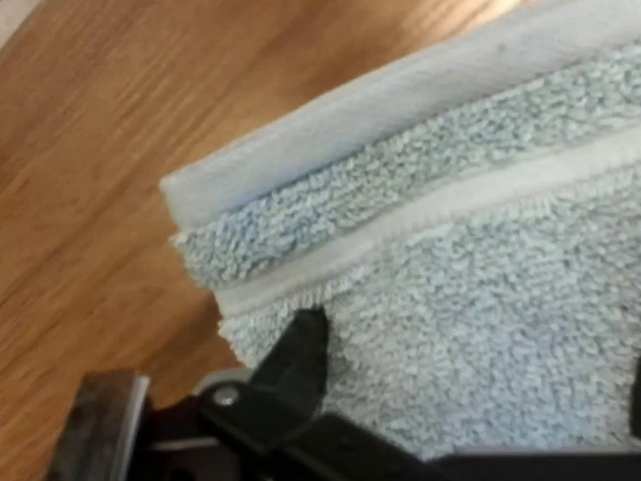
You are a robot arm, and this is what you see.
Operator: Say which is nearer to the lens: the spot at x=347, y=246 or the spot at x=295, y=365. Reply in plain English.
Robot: That's the spot at x=295, y=365.
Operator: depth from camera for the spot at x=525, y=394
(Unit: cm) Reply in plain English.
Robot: About 13.4 centimeters.
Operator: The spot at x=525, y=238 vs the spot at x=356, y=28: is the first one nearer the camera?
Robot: yes
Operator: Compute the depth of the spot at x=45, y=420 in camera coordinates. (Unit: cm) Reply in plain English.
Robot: It's about 18.5 centimeters away.
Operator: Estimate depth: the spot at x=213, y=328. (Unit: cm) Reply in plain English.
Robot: I'd estimate 16.7 centimeters.
